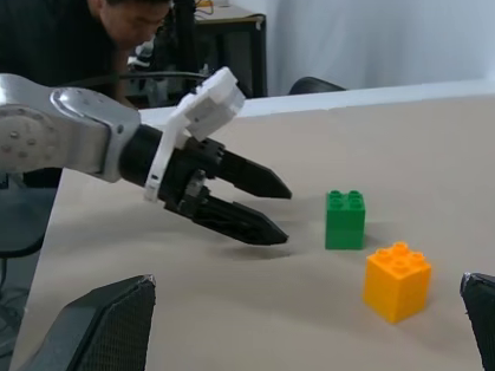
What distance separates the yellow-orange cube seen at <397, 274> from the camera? 28.7 centimeters
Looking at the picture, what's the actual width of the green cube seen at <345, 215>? 2.9 centimeters
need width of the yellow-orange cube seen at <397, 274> 4.0 centimeters
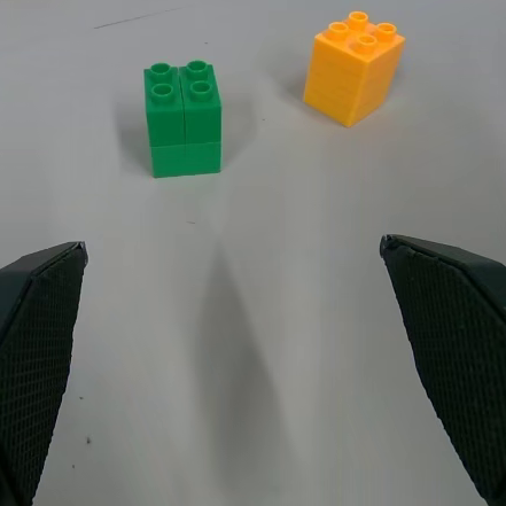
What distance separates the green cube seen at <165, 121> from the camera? 18.1 centimeters
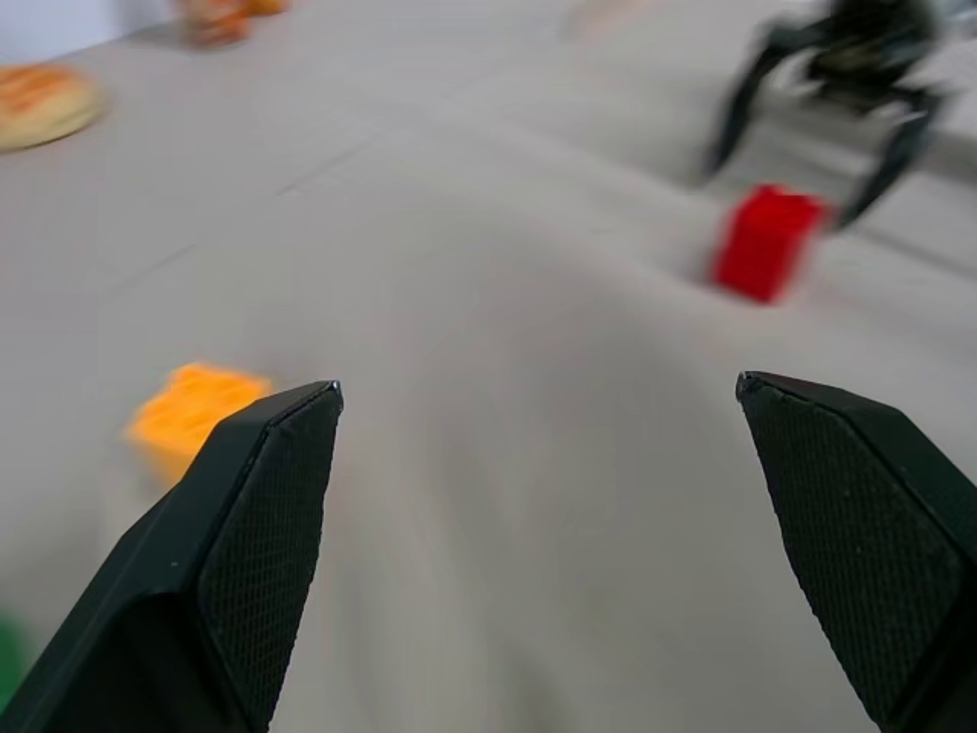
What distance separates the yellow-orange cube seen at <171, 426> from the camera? 18.6 centimeters
